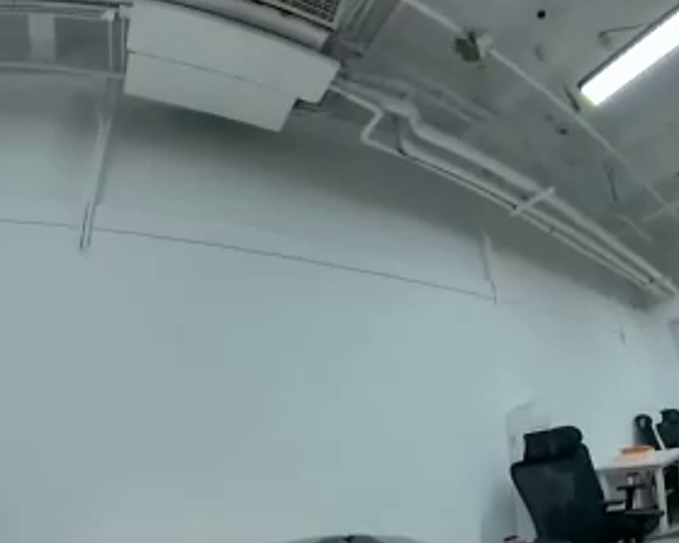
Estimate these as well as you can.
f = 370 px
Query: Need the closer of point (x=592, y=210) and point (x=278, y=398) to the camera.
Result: Point (x=278, y=398)
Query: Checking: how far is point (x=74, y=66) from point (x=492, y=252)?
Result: 279 cm
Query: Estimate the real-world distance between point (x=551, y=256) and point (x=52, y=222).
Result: 360 cm
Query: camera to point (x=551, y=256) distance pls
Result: 316 cm
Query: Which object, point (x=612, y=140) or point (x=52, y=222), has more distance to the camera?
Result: Point (x=612, y=140)
